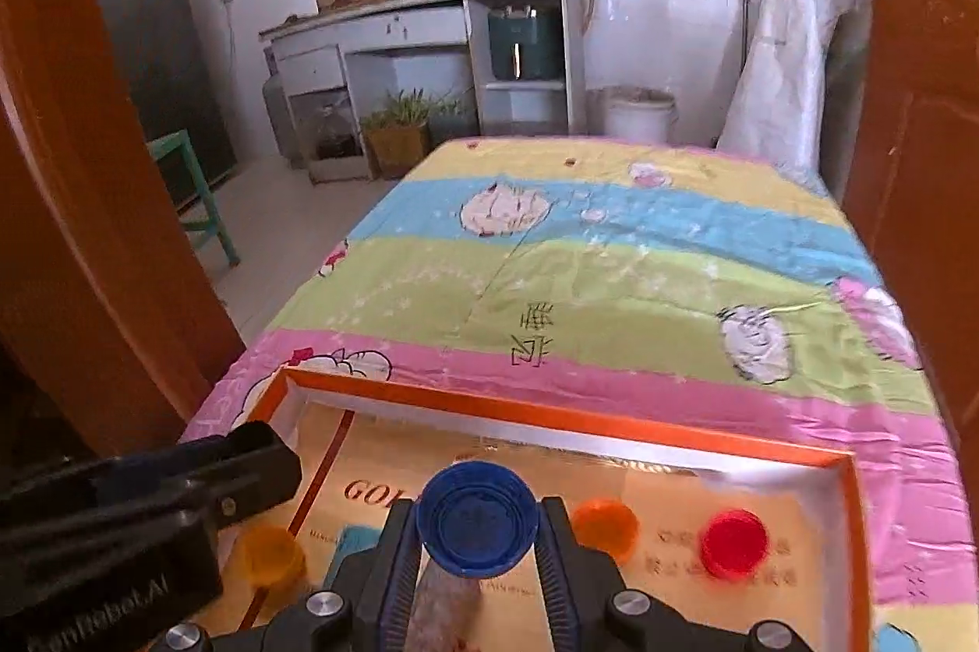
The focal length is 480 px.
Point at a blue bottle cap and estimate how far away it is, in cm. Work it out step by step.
Position in the image: (478, 525)
Edge pixels: (431, 478), (521, 559)
Apparent size = sqrt((521 - 431)^2 + (559 - 478)^2) = 121 px
Actual size: about 3.1 cm
Depth = focal length * actual size / apparent size = 480 * 3.1 / 121 = 12.3 cm
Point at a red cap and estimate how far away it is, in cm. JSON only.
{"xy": [734, 541], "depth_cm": 17.6}
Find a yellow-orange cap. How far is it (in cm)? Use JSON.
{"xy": [266, 555], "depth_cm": 19.6}
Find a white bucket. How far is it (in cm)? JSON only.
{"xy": [637, 114], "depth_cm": 136.3}
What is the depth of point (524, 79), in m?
1.435
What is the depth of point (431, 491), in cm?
12.1
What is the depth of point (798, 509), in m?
0.184
